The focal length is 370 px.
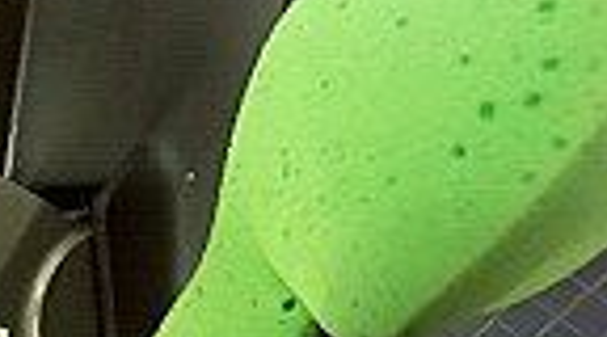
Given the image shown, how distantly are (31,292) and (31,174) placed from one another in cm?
18.9

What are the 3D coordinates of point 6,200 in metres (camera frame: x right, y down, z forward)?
(-0.179, 0.019, 0.209)

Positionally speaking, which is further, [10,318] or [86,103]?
[86,103]

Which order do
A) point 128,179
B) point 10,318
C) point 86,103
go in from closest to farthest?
1. point 10,318
2. point 128,179
3. point 86,103

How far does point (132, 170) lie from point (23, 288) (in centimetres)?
10.2

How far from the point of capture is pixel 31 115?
365 mm

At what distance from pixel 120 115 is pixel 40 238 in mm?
142

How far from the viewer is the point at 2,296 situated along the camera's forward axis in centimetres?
20.8

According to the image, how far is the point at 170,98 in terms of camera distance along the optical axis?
0.285 meters

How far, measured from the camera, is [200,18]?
0.901 feet

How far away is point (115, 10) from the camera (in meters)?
0.343

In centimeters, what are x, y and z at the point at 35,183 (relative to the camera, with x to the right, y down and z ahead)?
(-27.3, 1.5, 35.7)

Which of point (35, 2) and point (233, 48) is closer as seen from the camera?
point (233, 48)

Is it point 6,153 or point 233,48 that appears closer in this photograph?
point 233,48

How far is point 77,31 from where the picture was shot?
0.357 metres

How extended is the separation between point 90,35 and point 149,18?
10.9 centimetres

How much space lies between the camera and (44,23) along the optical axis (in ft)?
1.224

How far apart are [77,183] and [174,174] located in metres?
0.133

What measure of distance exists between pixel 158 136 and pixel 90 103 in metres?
0.114

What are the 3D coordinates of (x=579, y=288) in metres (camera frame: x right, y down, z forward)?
(0.360, 0.157, 0.499)

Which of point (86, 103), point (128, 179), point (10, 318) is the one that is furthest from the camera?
point (86, 103)

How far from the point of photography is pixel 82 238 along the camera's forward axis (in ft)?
0.801

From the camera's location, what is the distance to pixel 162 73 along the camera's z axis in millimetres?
286
